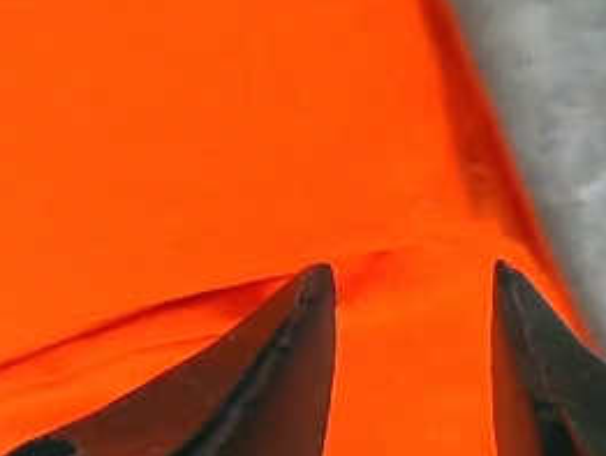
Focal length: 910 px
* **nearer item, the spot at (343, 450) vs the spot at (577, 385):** the spot at (577, 385)
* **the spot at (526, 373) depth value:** 98 mm
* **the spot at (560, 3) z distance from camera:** 188 mm
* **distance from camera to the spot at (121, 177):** 226 mm
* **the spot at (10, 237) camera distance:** 243 mm
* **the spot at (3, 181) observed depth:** 235 mm
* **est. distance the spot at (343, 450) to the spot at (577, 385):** 165 mm
